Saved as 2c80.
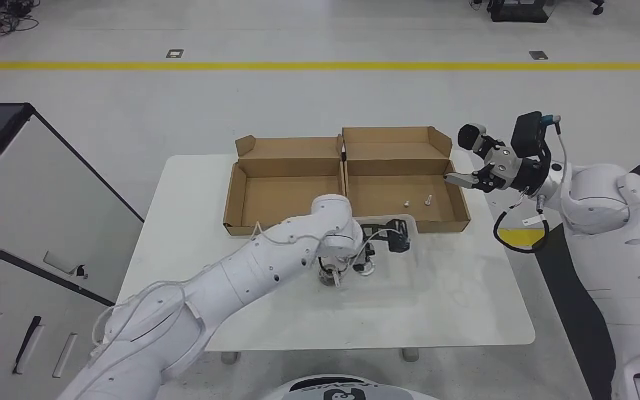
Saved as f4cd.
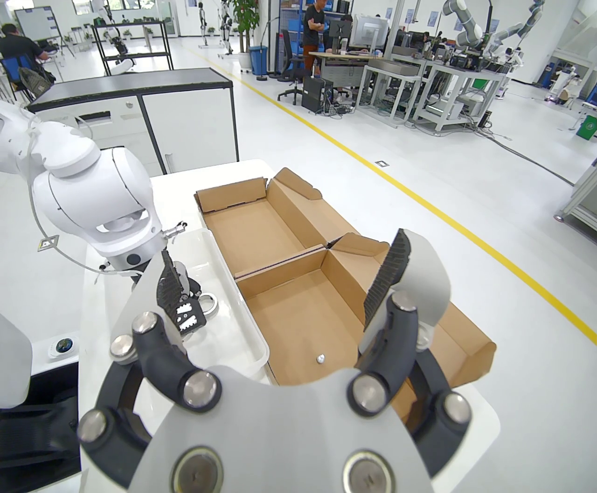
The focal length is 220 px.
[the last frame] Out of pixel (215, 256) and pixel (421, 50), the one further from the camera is pixel (421, 50).
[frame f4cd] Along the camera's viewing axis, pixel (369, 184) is 209 cm out.
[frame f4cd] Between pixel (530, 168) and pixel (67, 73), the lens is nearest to pixel (530, 168).
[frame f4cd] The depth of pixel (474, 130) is 336 cm.
